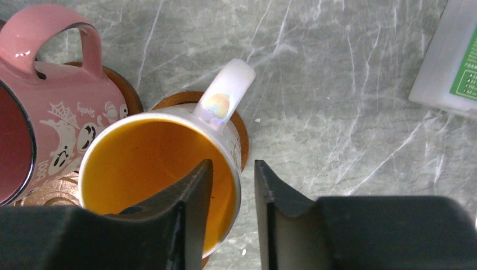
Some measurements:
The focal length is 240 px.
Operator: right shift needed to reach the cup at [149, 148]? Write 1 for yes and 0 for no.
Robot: 0
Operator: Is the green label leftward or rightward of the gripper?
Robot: Looks like right.
